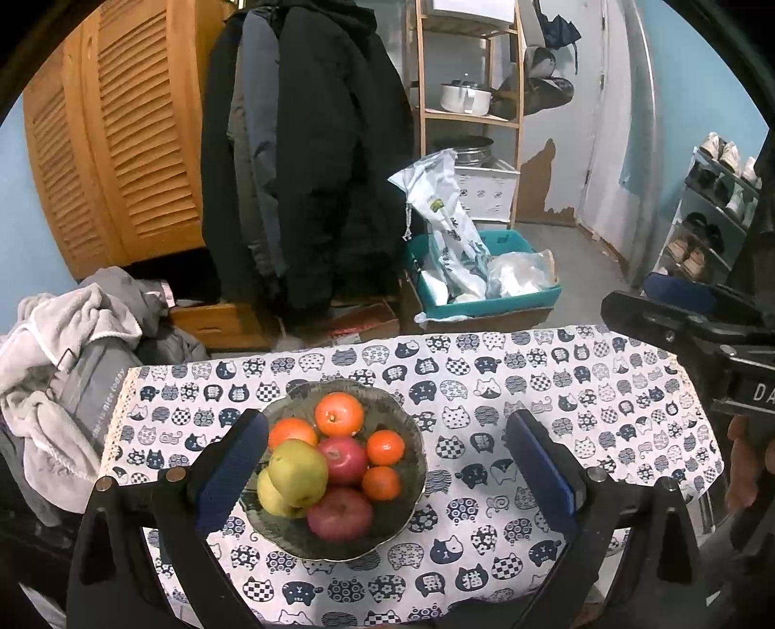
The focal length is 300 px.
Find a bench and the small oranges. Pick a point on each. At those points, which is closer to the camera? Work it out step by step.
Bench: at (606, 387), depth ≈ 42.9 cm
Small oranges: at (385, 446), depth ≈ 33.5 cm
Compare the depths: 33.5 < 42.9
Closer: small oranges
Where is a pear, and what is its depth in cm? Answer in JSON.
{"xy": [298, 472], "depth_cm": 25.8}
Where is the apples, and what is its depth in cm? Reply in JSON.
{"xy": [342, 460], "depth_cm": 31.8}
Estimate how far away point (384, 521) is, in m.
0.285
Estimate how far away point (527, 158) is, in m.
1.387
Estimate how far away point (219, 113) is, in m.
0.413
